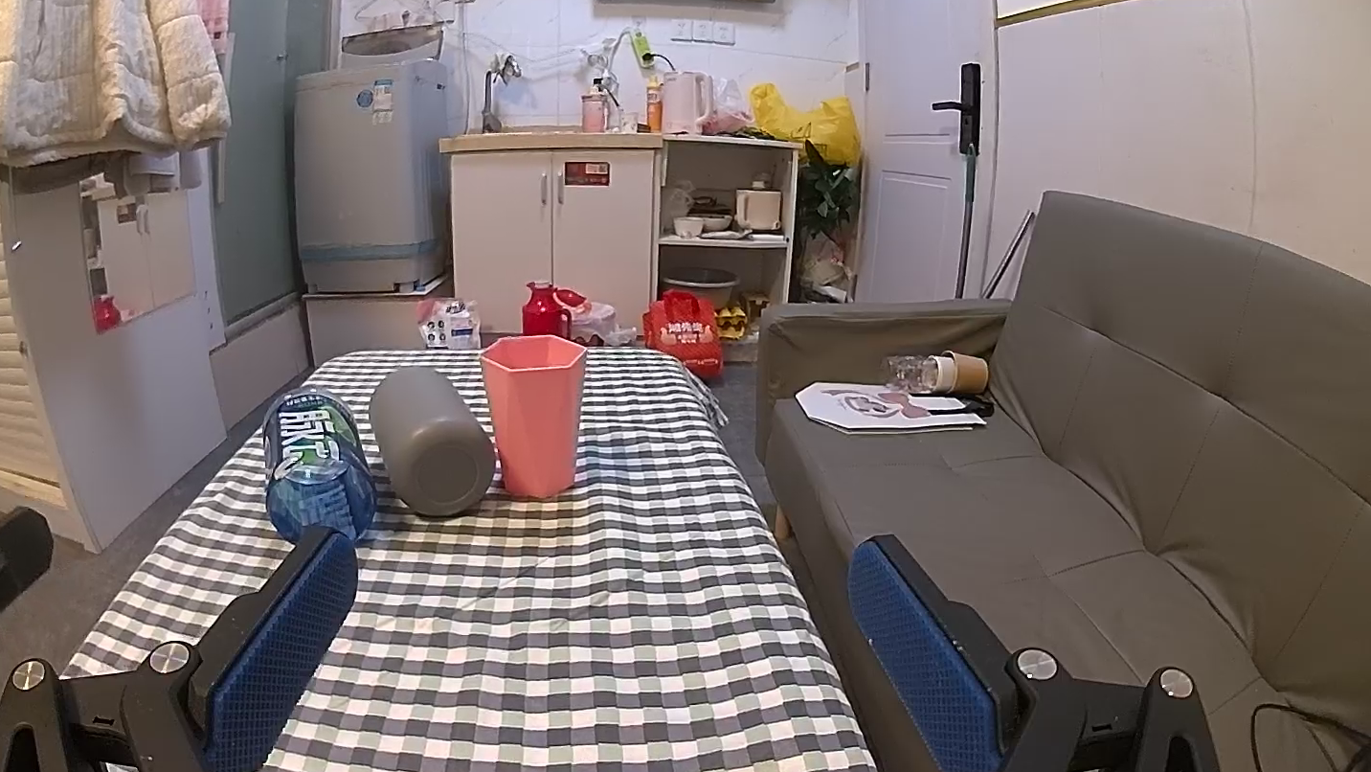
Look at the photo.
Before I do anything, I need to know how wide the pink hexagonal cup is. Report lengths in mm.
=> 56 mm
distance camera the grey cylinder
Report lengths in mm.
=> 347 mm
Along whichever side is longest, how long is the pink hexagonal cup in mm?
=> 111 mm
